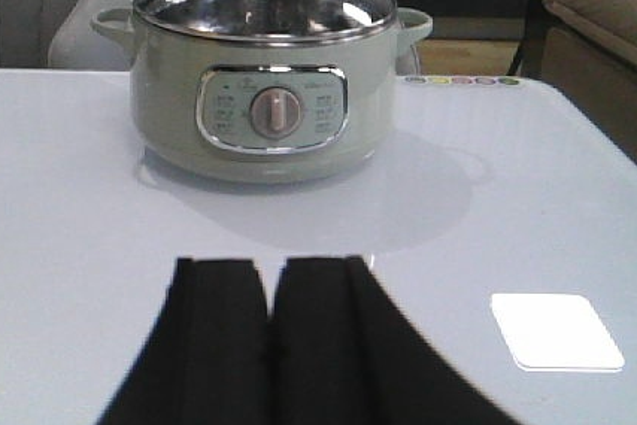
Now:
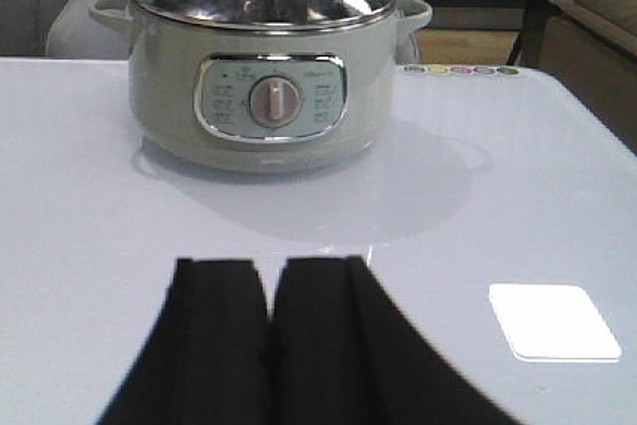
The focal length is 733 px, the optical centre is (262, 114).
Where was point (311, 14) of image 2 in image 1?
[312, 25]
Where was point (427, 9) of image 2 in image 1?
[428, 20]
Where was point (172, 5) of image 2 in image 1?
[173, 17]
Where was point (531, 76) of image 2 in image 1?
[533, 87]
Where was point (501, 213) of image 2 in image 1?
[503, 224]
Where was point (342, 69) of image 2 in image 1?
[343, 80]
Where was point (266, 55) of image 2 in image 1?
[267, 67]
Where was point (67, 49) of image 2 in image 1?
[70, 61]
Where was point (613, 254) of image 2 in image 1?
[615, 264]
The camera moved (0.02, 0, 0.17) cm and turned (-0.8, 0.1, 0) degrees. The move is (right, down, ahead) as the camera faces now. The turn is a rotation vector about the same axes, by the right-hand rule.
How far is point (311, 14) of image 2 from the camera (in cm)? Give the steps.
In image 1: (312, 25)
Lens distortion: small
Without the rotation = (312, 25) rotated by (0.8, -0.1, 0) degrees = (311, 15)
Parallax in y = 15 - 14 = 1 px, too small to triangulate
Depth: about 58.4 cm
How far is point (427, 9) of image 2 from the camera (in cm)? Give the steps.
In image 1: (428, 20)
Lens distortion: small
Without the rotation = (428, 20) rotated by (0.8, -0.1, 0) degrees = (427, 10)
Parallax in y = 10 - 9 = 1 px, too small to triangulate
Depth: about 67.7 cm
